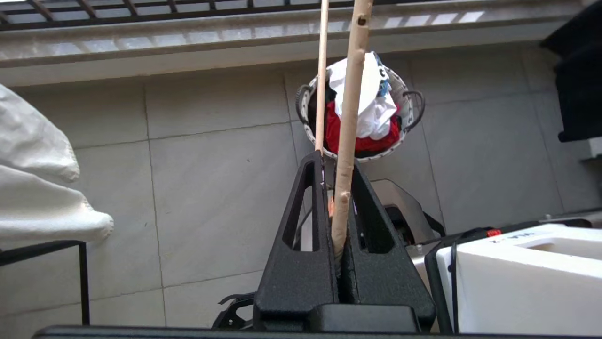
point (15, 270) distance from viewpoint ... 1.14 m
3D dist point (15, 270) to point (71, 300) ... 0.23 m
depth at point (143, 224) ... 1.23 m
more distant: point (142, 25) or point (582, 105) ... point (582, 105)
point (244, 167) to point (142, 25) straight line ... 0.62 m
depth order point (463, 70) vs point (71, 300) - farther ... point (463, 70)
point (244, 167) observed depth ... 1.29 m
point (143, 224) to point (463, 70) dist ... 1.57 m
